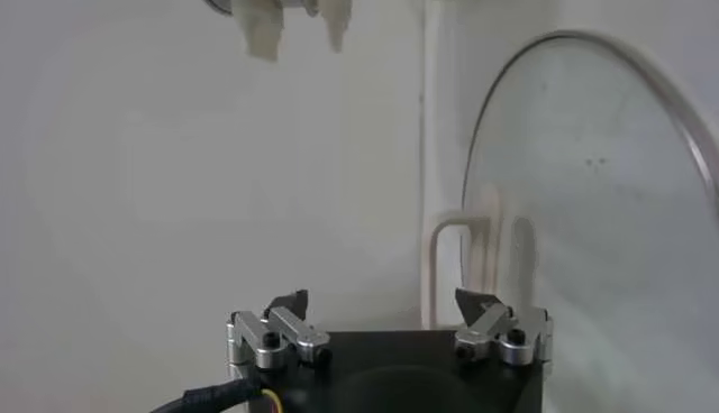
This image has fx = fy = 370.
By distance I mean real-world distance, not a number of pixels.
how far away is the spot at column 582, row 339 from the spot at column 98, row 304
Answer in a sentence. Taking depth into account, the spot at column 98, row 304 and the spot at column 582, row 339 are 0.816 meters apart.
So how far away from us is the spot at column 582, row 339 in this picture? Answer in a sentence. In this image, the depth of the spot at column 582, row 339 is roughly 0.187 meters.
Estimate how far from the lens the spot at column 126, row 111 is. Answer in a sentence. The camera sees the spot at column 126, row 111 at a depth of 0.613 meters.
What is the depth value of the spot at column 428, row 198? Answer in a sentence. The depth of the spot at column 428, row 198 is 0.593 meters.
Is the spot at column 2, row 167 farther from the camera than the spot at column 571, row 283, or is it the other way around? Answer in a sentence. Of the spot at column 2, row 167 and the spot at column 571, row 283, the more remote from the camera is the spot at column 2, row 167.
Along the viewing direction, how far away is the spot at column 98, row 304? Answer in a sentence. The range from the camera to the spot at column 98, row 304 is 0.703 meters.
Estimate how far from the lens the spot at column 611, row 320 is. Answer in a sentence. The spot at column 611, row 320 sits 0.165 meters from the camera.
